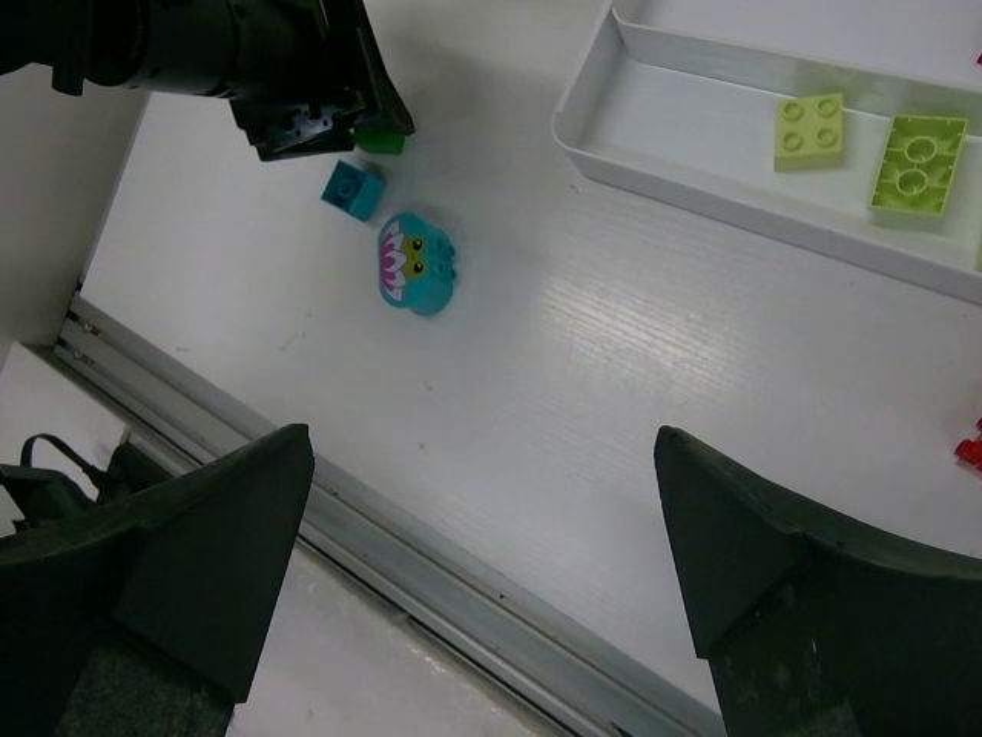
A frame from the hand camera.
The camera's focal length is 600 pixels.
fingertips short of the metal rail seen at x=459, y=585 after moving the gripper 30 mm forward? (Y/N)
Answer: Y
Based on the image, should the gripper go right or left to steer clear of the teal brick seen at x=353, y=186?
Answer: right
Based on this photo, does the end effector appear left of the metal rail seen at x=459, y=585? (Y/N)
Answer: N
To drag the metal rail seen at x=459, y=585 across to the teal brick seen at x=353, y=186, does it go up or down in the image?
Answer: up
